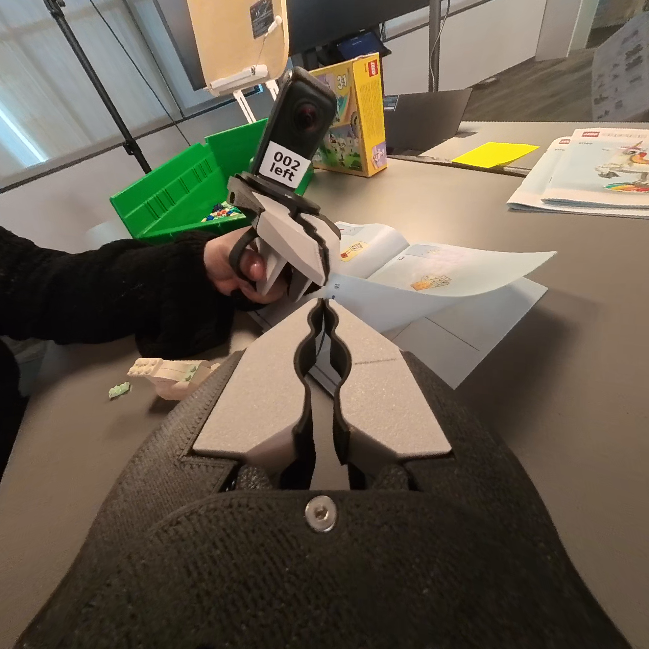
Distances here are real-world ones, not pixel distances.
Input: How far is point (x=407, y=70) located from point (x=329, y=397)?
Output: 13.6 feet
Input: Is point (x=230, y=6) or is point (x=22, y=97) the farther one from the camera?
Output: Point (x=22, y=97)
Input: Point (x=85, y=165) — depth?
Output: 7.2 feet
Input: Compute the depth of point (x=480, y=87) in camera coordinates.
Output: 11.3 feet
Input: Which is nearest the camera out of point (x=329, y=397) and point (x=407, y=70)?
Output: Point (x=329, y=397)
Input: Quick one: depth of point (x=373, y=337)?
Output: 0.3 feet
